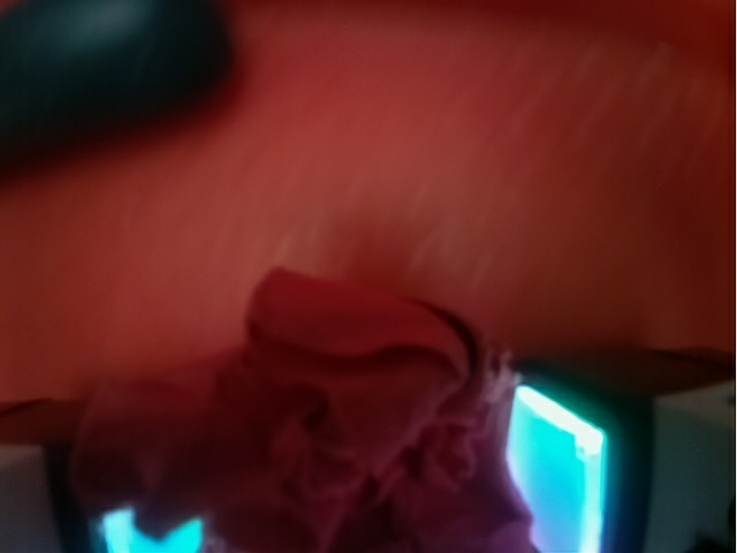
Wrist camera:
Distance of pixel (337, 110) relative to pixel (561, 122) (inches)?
Approximately 1.7 inches
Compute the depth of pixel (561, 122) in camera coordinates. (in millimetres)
Approximately 70 millimetres
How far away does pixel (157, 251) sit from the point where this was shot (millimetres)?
Approximately 67 millimetres
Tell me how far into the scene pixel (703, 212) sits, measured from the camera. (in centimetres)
Approximately 6.8 centimetres
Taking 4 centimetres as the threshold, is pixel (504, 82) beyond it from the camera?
Yep
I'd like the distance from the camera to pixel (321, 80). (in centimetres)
Approximately 7.1 centimetres
